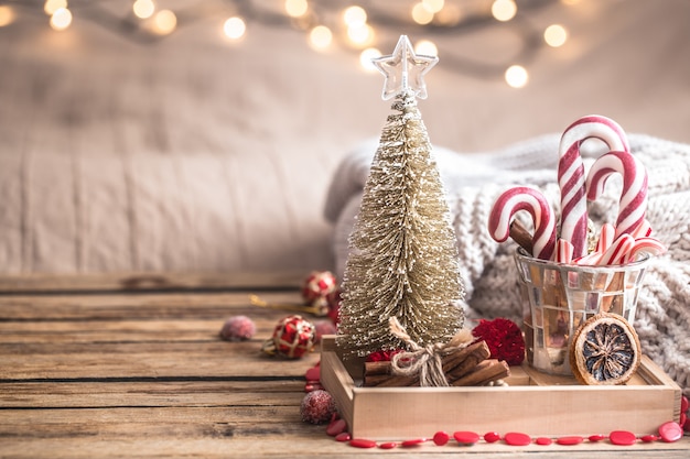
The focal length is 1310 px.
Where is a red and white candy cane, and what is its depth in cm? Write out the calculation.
Location: (578, 176)
Edge pixels: (573, 255), (594, 115)
Apparent size = √((594 - 573)² + (255 - 115)²) = 142 px
Physical size ≈ 10.5 cm
Depth = focal length × physical size / apparent size = 1310 × 10.5 / 142 = 96.9 cm
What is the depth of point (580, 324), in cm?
94.5
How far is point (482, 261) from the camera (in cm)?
109.9
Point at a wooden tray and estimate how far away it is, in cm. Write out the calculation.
Location: (499, 405)
Edge pixels: (337, 402), (678, 405)
Apparent size = √((678 - 337)² + (405 - 402)²) = 341 px
Physical size ≈ 23.5 cm
Depth = focal length × physical size / apparent size = 1310 × 23.5 / 341 = 90.3 cm
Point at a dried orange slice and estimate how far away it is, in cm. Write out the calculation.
Location: (605, 350)
Edge pixels: (582, 382), (626, 320)
Apparent size = √((626 - 582)² + (382 - 320)²) = 76 px
Physical size ≈ 5.4 cm
Depth = focal length × physical size / apparent size = 1310 × 5.4 / 76 = 93.1 cm
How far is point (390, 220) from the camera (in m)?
0.948
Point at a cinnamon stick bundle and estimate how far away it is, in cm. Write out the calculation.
Location: (452, 370)
Edge pixels: (364, 378), (505, 363)
Apparent size = √((505 - 364)² + (378 - 363)²) = 142 px
Physical size ≈ 9.9 cm
Depth = focal length × physical size / apparent size = 1310 × 9.9 / 142 = 91.3 cm
